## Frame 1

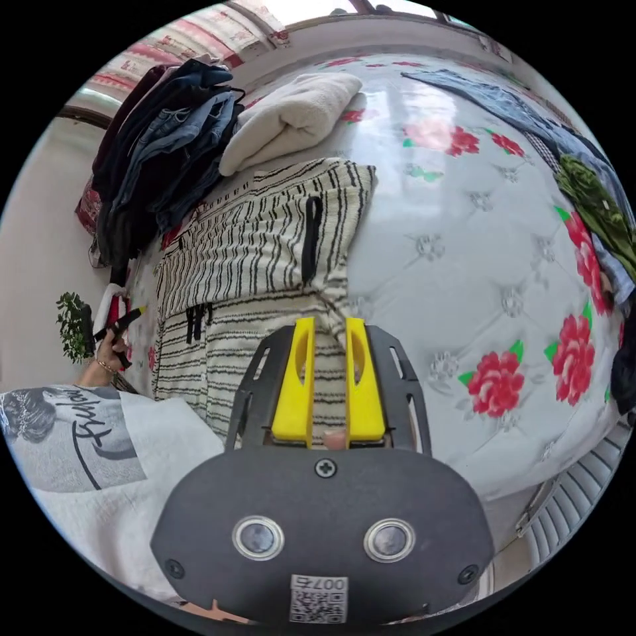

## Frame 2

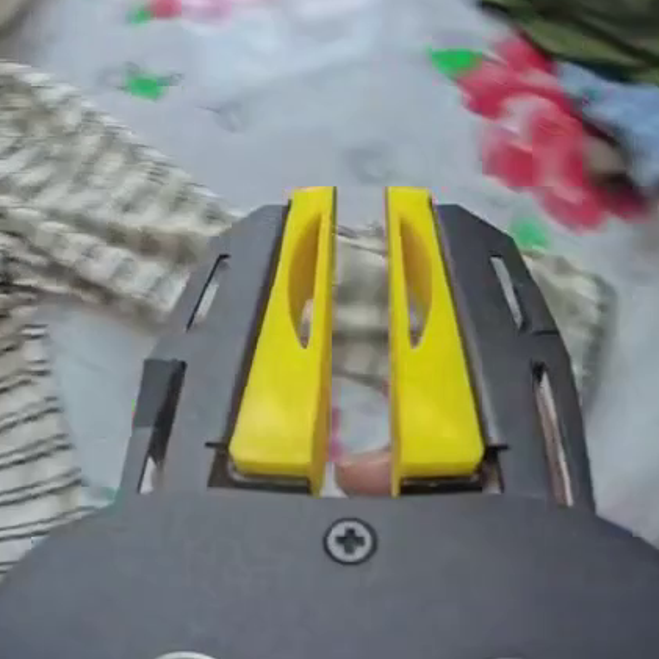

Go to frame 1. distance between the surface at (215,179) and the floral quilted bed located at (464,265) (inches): 24.3
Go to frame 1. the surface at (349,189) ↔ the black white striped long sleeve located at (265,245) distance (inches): 6.1
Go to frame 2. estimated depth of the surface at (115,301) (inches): 14.1
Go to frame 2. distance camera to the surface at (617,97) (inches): 13.8
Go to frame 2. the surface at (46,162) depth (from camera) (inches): 13.9
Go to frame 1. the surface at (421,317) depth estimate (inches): 8.1
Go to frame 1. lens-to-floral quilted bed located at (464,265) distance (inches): 7.4
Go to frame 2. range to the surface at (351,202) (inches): 14.2
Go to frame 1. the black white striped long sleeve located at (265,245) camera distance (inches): 10.7
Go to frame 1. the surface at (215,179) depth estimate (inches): 15.2
